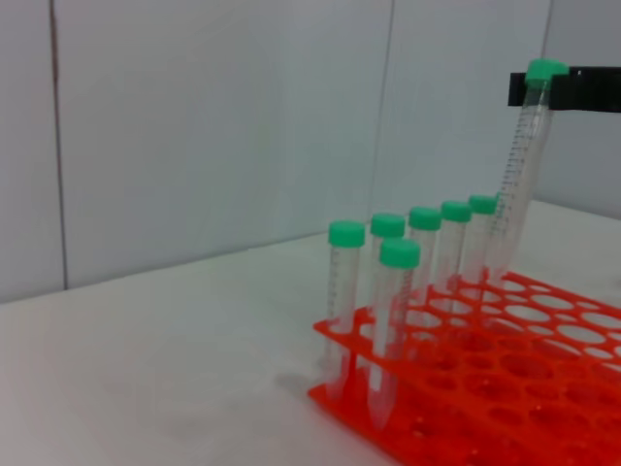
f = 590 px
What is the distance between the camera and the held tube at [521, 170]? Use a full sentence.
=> Seen from the camera, the held tube at [521, 170] lies at a depth of 0.398 m.
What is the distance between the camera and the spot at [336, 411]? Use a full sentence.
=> Seen from the camera, the spot at [336, 411] lies at a depth of 0.349 m.
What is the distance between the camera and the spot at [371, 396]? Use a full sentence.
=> Seen from the camera, the spot at [371, 396] lies at a depth of 0.330 m.
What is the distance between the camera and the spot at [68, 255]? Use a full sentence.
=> Seen from the camera, the spot at [68, 255] lies at a depth of 0.499 m.
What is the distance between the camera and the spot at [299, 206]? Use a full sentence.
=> Seen from the camera, the spot at [299, 206] lies at a depth of 0.670 m.
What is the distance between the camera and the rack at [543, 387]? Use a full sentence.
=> Seen from the camera, the rack at [543, 387] lies at a depth of 0.310 m.
